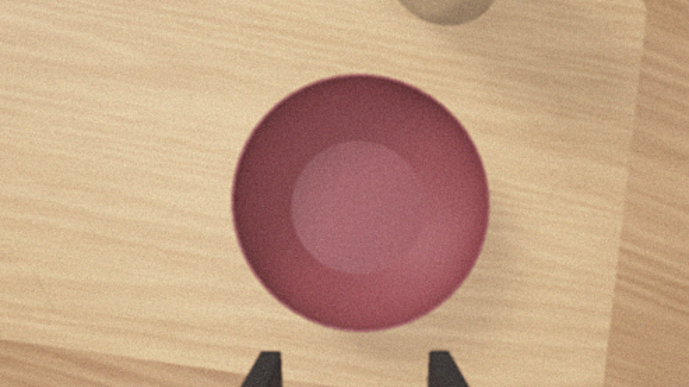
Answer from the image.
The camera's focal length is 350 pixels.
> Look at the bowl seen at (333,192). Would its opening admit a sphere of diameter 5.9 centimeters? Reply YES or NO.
YES.
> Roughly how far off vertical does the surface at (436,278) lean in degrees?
Roughly 40°.
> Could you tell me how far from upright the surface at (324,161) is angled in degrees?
Roughly 90°.
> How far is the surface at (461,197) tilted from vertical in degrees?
Roughly 43°.
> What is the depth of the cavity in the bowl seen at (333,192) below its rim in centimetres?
Roughly 2.5 centimeters.
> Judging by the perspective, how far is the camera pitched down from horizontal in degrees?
Roughly 81°.
